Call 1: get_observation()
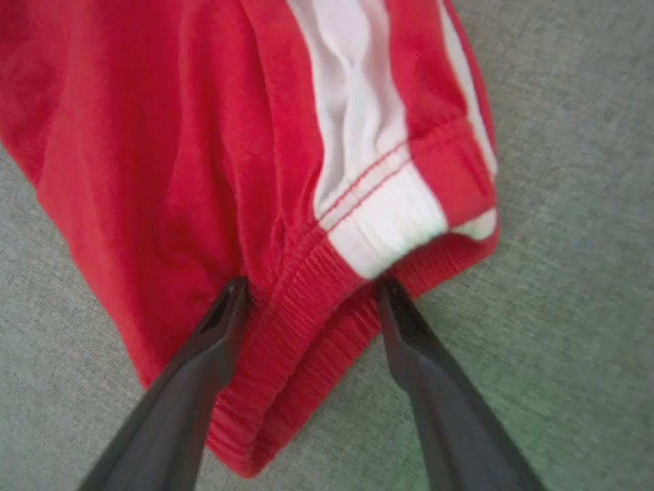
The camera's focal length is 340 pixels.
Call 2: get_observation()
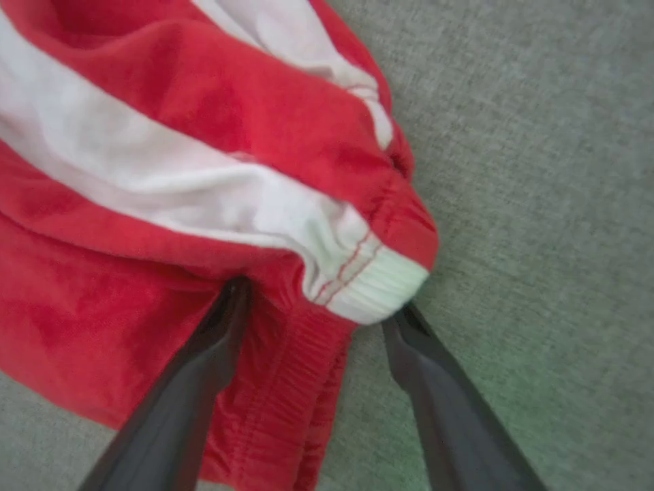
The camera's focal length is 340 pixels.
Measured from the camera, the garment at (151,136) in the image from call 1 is 10.0 centimeters away.
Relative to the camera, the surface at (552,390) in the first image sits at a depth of 9.3 centimeters.
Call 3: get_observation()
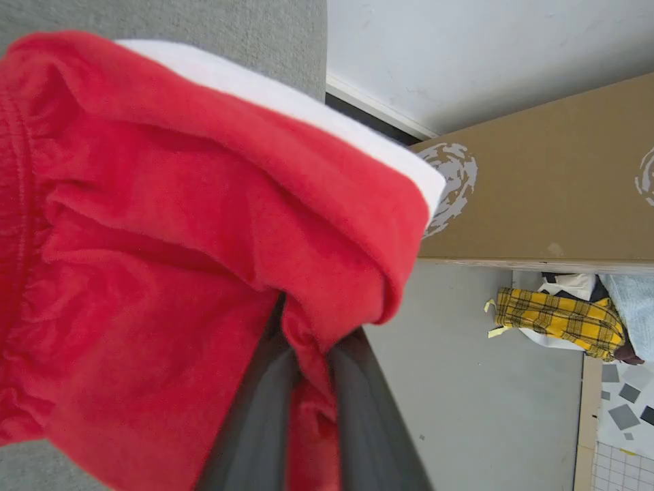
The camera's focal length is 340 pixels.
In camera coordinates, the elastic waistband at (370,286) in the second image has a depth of 7.6 centimeters.
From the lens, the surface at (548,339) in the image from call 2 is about 9.3 centimeters away.
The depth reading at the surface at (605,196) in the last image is 38.7 centimeters.
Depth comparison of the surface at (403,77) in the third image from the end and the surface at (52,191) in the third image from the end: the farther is the surface at (52,191) in the third image from the end.
